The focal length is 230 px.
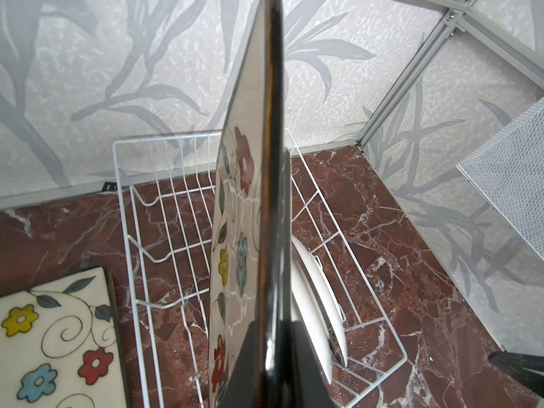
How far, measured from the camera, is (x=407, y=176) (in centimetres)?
70.3

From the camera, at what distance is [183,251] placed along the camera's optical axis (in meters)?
0.434

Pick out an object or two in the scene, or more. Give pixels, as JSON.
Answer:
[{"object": "white wire dish rack", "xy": [164, 141]}]

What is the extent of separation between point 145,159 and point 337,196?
0.465 meters

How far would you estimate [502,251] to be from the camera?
1.767 feet

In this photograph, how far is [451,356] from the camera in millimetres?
476

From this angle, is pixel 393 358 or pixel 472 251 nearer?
pixel 393 358

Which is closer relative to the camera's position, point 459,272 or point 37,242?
point 37,242

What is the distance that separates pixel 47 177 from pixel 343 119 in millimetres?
700

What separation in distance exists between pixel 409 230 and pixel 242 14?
0.611 meters

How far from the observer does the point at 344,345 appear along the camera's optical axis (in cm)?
28.2

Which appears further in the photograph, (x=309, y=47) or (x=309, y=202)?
(x=309, y=202)

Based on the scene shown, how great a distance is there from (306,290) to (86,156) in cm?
44.4

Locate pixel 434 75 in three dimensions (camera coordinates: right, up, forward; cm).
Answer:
(42.3, 31.2, 58.1)

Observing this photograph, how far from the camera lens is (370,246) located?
562 mm

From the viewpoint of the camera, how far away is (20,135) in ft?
1.160

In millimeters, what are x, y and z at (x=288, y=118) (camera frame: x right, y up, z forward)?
(44, 202, 580)

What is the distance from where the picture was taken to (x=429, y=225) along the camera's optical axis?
677 millimetres
